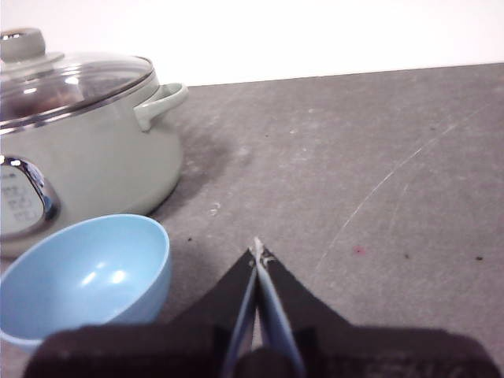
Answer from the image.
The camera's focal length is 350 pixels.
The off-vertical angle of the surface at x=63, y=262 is 26°.
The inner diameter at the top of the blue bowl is 11.4 cm.
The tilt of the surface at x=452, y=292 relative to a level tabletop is 0°.
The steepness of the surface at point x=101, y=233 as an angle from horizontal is 68°.
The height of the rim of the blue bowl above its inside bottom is 4.7 cm.
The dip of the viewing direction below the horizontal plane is 32°.
